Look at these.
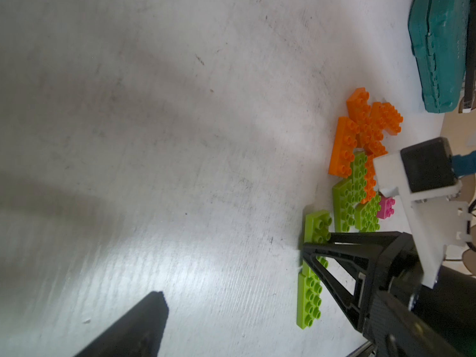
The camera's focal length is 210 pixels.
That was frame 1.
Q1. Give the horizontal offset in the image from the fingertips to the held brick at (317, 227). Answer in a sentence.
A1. My estimate is 5 cm to the right.

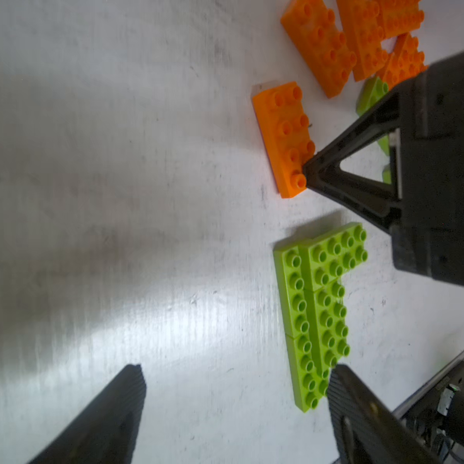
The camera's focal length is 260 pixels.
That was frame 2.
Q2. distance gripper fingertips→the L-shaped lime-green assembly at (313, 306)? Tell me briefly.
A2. Estimated at 11 cm.

